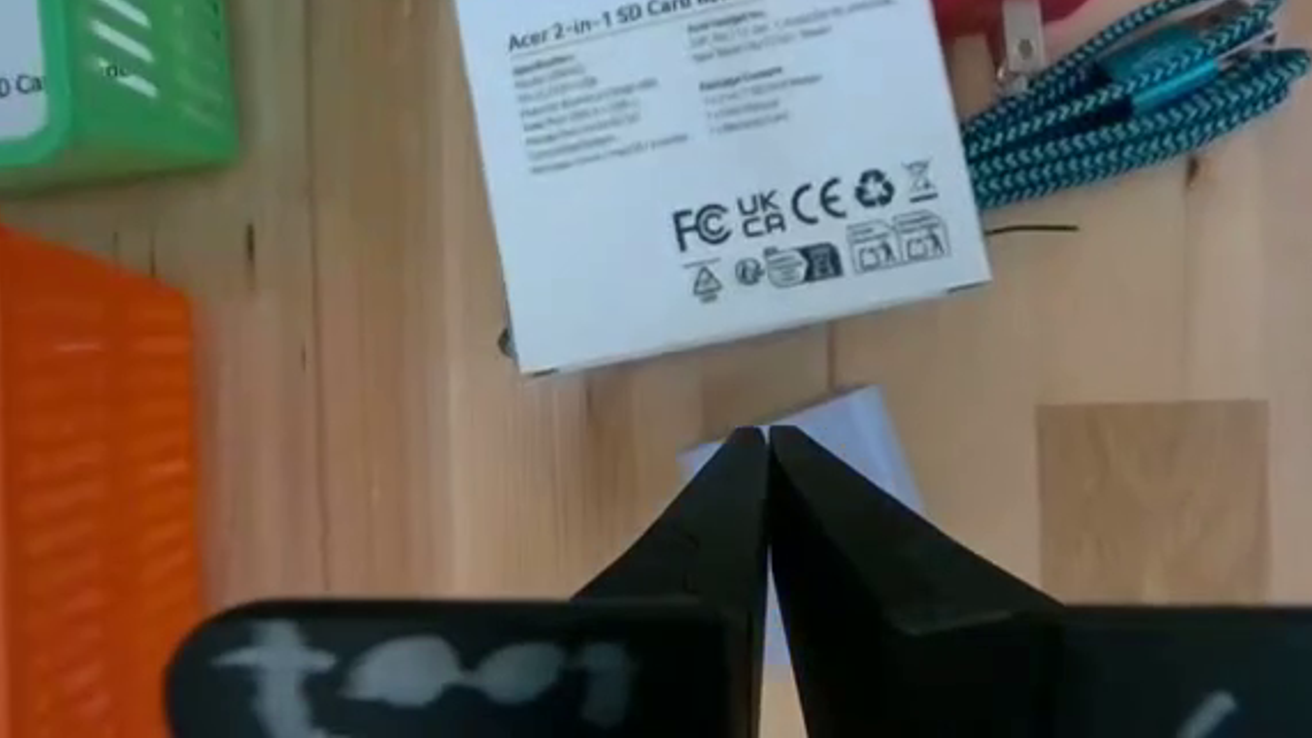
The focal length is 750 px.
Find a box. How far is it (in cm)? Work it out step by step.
Location: (731, 198)
Edges: (482, 144), (943, 64)
Size in the image = √((943 - 482)² + (144 - 64)²) = 468 px
True size ≈ 8.1 cm
Depth = focal length · true size / size in the image = 750 · 8.1 / 468 = 13.0 cm
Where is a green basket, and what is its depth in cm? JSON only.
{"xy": [134, 83], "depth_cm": 14.1}
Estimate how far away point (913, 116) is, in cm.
12.6
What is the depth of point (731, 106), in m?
0.128
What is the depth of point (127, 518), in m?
0.153
